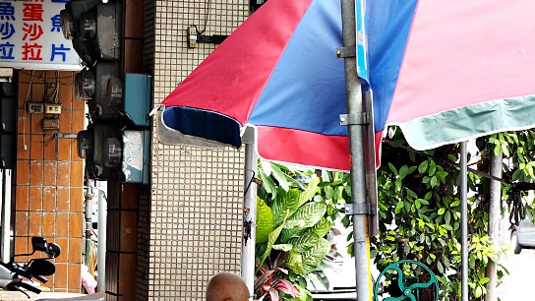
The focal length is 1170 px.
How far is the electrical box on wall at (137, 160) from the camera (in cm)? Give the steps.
Edges: (136, 130), (135, 183)
Actual size ≈ 33.1 cm
Size in pixels = √((136 − 135)² + (183 − 130)²) = 53 px
Distance from the camera = focal length × actual size ÷ size in pixels = 1170 × 33.1 ÷ 53 = 730.7 cm
